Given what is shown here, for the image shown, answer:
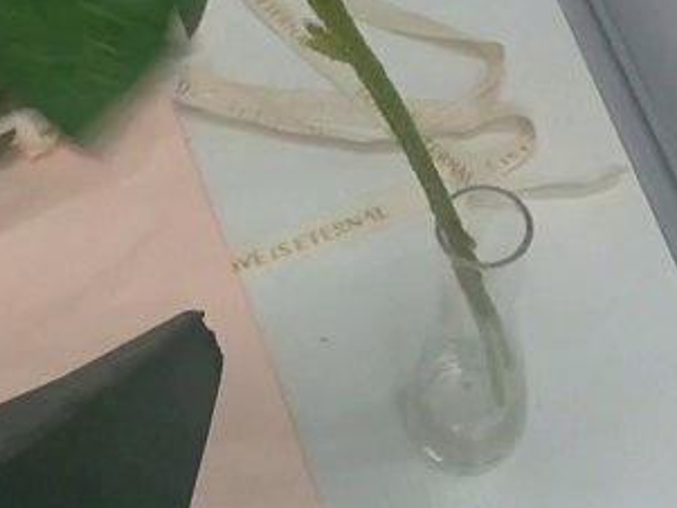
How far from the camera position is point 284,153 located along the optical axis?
1.930 feet

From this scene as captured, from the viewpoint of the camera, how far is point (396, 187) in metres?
0.567

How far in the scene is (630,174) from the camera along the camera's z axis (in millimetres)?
553

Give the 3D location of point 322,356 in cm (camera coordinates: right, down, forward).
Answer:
(-0.7, 5.8, 51.5)

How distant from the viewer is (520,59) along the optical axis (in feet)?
1.998

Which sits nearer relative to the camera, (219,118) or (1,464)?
(1,464)

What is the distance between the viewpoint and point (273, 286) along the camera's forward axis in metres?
0.541

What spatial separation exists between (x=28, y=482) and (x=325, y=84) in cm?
53.8

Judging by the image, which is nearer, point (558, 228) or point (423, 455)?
point (423, 455)

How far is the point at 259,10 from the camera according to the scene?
654 mm

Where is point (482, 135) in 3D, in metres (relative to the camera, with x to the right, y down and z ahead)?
(0.096, -0.078, 0.574)

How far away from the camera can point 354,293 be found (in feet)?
1.748

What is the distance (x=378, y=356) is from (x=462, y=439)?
0.069m

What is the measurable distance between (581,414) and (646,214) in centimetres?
14.2

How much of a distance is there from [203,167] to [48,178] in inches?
3.86

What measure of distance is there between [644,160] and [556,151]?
0.062m

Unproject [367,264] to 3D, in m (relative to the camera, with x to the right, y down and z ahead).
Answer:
(0.019, 0.006, 0.541)

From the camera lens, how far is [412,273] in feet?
1.756

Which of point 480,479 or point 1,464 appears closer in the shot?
point 1,464

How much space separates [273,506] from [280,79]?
0.957 ft

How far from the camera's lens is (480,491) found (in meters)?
0.468

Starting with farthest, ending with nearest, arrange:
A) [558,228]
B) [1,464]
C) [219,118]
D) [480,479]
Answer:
[219,118] → [558,228] → [480,479] → [1,464]

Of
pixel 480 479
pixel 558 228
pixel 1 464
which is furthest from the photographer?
pixel 558 228
